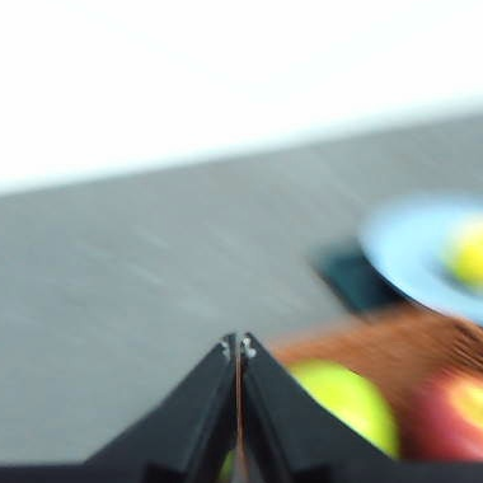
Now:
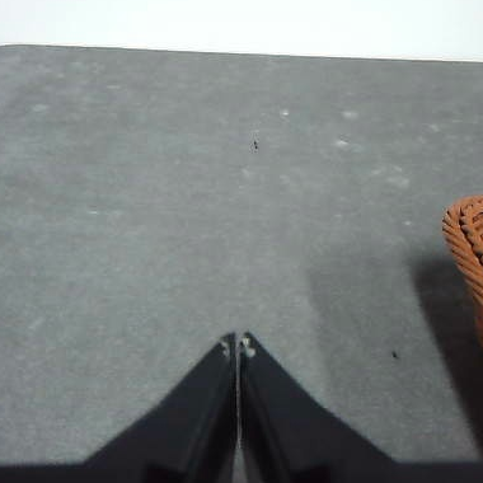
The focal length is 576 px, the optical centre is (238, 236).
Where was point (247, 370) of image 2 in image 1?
on the gripper
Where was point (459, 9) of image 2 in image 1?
[225, 106]
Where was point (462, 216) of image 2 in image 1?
hidden
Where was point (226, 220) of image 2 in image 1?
[51, 398]
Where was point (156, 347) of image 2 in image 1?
out of view
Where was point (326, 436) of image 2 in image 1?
on the gripper
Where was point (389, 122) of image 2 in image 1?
[184, 237]
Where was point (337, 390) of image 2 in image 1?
out of view
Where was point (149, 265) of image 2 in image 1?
out of view
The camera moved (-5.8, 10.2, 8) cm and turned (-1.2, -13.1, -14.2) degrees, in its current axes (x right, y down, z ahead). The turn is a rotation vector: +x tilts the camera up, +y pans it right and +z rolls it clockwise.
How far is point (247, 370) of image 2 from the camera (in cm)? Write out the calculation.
In image 1: it moves with the camera, so can't triangulate
Depth ≈ 11.1 cm
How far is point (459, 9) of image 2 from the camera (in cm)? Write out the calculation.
In image 1: (225, 106)
Lens distortion: small
Corrected for the turn = (225, 106) rotated by (1.2, 13.1, 14.2) degrees = (393, 107)
Disparity in y = 107 − 9 = 98 px
Pixels from centre = 107 − 236 = -129 px
Depth = (focal length × move down − pixels from centre × move ahead) ÷ disparity = (576 × 10.2 − (-129) × 8) ÷ 98 = (5875.2 − (-1032)) ÷ 98 = 6907.2 ÷ 98 = 70.5 cm
